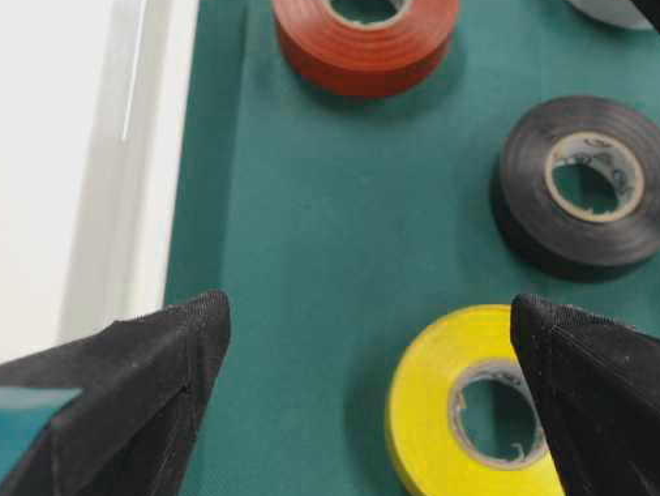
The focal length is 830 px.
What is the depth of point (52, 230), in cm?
29.6
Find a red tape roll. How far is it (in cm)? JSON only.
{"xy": [377, 60], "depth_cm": 31.5}
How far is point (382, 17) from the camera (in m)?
0.343
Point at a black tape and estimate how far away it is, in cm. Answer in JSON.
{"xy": [570, 247], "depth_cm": 29.4}
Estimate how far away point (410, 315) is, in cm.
29.8
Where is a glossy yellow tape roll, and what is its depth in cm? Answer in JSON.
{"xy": [478, 492], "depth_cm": 25.8}
